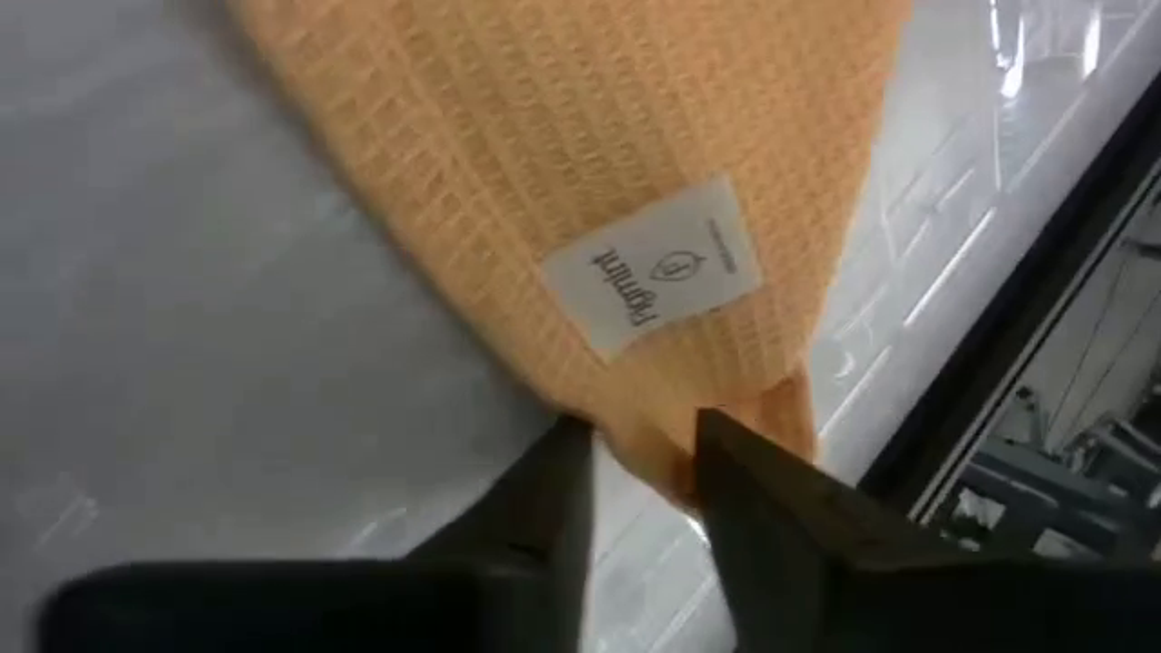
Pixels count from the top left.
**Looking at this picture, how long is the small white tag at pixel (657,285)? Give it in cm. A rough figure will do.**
about 4 cm

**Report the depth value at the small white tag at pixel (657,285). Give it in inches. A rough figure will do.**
about 4 in

